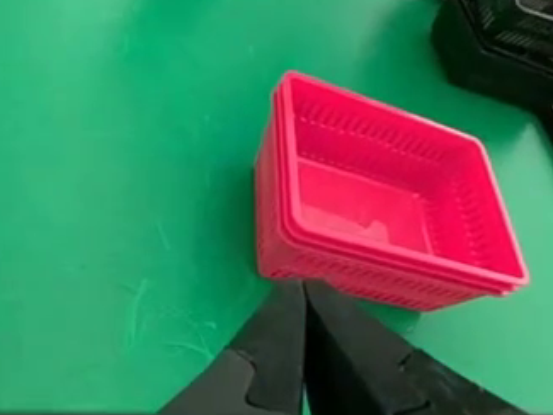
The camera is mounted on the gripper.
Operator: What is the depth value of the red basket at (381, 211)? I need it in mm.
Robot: The z-distance from the camera to the red basket at (381, 211) is 382 millimeters.
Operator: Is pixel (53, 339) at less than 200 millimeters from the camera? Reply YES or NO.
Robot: NO.
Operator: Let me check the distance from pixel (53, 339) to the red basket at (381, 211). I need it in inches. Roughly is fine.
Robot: The real-world distance between pixel (53, 339) and the red basket at (381, 211) is approximately 9 inches.
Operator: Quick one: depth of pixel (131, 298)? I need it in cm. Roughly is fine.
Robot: The camera sees pixel (131, 298) at a depth of 28 centimeters.
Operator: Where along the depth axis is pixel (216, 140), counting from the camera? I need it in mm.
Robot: The distance from the camera to pixel (216, 140) is 365 millimeters.
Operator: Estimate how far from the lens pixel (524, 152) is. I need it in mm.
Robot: Pixel (524, 152) is at a depth of 553 millimeters.
